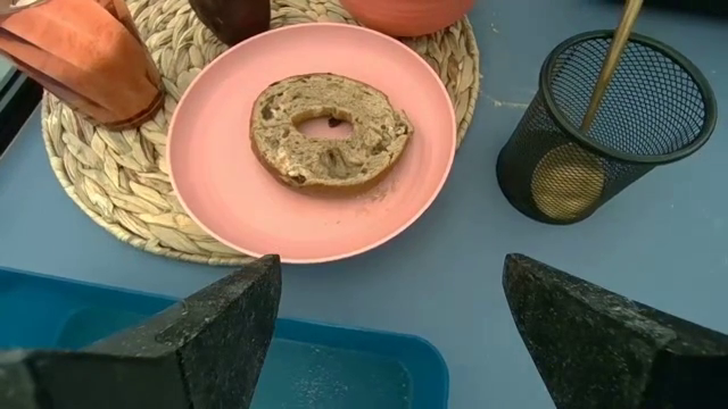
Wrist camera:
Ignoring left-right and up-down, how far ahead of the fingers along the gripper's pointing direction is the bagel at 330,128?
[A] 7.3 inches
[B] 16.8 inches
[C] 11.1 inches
A
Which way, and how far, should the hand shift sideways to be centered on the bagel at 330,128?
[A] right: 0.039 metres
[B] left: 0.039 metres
B
